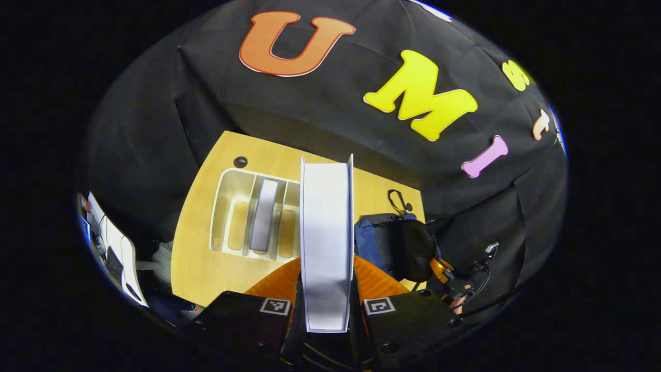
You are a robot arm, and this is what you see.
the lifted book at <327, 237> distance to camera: 0.11 metres
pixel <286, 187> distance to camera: 0.41 metres
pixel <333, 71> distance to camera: 0.32 metres
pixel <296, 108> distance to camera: 0.46 metres
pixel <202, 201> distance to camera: 0.42 metres
